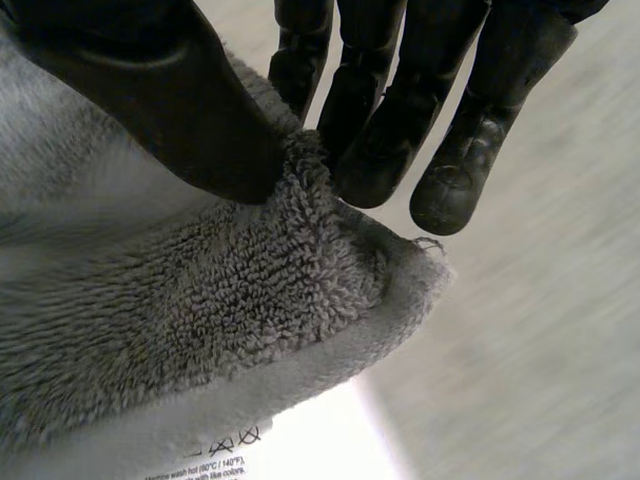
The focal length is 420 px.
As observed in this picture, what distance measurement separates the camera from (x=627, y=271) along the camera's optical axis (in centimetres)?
49.2

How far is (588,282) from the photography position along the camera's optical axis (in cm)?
50.8

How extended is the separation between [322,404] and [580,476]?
321mm

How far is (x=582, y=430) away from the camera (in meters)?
0.505

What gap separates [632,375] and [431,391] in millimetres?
234

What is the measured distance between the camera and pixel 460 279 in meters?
0.568

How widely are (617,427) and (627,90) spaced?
1.313 ft

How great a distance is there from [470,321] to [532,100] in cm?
30.1

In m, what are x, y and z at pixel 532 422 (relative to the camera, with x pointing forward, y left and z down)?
(0.526, -0.268, 0.230)

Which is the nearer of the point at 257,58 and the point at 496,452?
the point at 496,452

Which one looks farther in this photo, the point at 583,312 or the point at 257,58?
the point at 257,58

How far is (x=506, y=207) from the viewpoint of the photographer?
21.59 inches

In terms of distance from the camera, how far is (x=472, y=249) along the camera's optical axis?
22.19 inches

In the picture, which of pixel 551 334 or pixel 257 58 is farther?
pixel 257 58

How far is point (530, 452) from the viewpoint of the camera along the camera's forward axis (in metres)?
0.526

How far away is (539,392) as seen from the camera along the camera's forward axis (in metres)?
0.524

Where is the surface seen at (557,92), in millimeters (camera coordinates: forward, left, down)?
(529, -303, -189)
